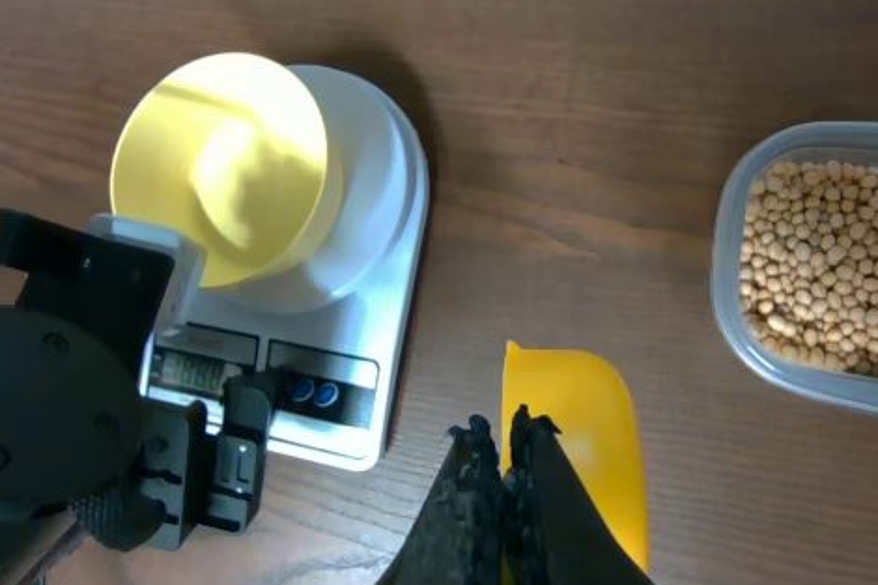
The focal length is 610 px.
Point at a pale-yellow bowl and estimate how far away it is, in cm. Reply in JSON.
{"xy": [221, 159], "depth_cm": 34.3}
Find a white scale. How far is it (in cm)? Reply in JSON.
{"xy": [378, 260], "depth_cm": 32.7}
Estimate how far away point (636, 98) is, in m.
0.35
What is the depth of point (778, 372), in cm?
25.1
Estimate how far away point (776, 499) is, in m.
0.30
